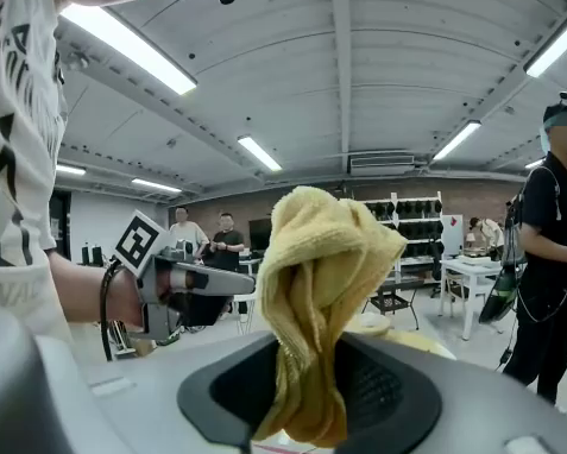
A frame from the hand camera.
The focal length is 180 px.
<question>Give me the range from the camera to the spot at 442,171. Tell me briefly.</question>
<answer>Around 10.3 feet.</answer>
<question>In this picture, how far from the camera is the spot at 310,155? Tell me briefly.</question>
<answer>Approximately 11.6 feet.</answer>
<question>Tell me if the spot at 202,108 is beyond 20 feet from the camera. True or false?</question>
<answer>false</answer>
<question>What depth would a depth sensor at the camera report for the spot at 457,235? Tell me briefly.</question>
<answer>Close to 8.9 feet.</answer>
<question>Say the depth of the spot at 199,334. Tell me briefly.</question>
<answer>Somewhere near 7.1 feet.</answer>
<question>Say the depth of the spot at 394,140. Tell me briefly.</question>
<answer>About 9.2 feet.</answer>
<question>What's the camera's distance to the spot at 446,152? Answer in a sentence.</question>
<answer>That's 7.3 feet.</answer>
